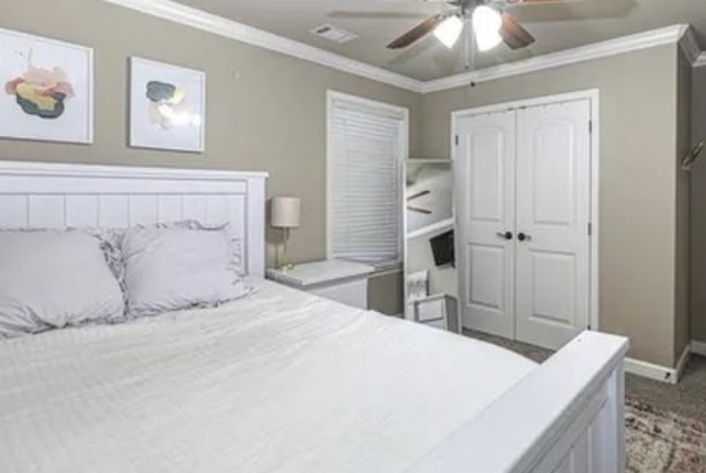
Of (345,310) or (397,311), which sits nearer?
(345,310)

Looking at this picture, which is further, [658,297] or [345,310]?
[658,297]

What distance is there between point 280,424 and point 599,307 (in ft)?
9.86

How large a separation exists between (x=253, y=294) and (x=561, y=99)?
274 centimetres

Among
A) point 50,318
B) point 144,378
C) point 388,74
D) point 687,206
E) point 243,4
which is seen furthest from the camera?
point 388,74

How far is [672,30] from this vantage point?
8.83 ft

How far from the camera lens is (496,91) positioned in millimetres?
3745

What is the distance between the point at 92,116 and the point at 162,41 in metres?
0.61

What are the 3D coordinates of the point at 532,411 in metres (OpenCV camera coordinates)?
(0.34, 0.33, 0.83)

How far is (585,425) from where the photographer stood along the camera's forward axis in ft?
3.54

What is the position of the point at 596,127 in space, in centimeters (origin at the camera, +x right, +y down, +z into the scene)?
(182, -82, 316)

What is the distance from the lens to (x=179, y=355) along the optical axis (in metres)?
1.52

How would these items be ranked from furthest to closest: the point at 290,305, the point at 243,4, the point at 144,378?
the point at 243,4 > the point at 290,305 > the point at 144,378

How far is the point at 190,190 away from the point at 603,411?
7.79ft

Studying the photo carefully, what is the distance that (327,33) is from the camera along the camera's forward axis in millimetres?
3038

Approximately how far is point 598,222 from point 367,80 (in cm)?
220

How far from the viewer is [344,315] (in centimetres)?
193

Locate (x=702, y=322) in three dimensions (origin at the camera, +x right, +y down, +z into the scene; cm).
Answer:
(279, 68, 336)

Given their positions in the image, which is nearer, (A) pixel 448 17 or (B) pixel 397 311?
(A) pixel 448 17

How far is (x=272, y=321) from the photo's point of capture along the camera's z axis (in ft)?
6.20

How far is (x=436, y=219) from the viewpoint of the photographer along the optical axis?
396 cm

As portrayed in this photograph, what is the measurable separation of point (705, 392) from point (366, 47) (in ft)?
10.8

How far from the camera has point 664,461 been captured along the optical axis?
2011 millimetres
